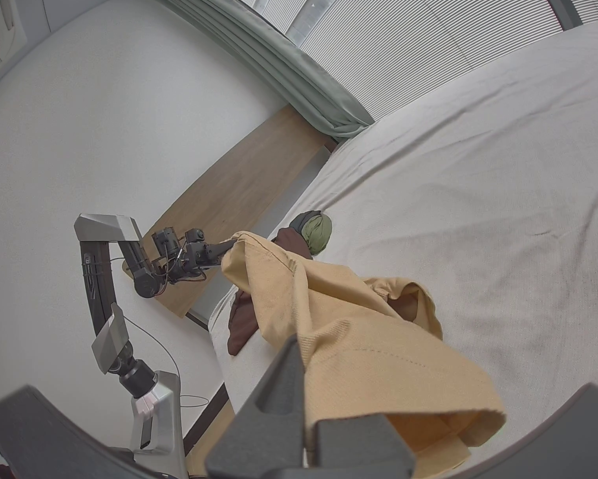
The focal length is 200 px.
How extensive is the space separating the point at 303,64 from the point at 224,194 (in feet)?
3.046

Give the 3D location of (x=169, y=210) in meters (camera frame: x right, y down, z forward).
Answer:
(-0.646, -0.138, 0.913)

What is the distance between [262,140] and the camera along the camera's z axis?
3.798ft

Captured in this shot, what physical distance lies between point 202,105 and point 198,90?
0.425 feet

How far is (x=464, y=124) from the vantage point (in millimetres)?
381

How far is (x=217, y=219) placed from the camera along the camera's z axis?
3.312ft

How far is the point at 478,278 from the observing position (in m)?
0.194

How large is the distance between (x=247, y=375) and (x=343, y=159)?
3.383 feet

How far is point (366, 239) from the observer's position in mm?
437

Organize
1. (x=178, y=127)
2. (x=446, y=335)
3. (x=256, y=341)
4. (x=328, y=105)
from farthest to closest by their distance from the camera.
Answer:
(x=328, y=105) > (x=178, y=127) > (x=256, y=341) > (x=446, y=335)

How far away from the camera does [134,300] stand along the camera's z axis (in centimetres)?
86.6

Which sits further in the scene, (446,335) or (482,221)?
(482,221)

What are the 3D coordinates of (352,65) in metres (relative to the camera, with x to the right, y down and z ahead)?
(0.311, -1.036, 0.946)

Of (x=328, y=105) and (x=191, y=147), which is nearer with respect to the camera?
(x=191, y=147)

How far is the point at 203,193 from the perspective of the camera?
3.247 ft

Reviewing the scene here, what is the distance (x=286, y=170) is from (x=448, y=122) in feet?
3.041

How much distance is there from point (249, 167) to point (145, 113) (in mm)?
731

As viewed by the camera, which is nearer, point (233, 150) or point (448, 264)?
point (448, 264)

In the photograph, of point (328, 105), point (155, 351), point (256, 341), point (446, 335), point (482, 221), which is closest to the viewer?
point (446, 335)

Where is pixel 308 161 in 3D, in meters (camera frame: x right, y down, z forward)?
(0.059, -0.510, 1.278)

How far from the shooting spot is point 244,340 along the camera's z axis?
52.6cm

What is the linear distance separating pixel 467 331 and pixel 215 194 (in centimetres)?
110.5

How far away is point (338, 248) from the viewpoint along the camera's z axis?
0.507 metres
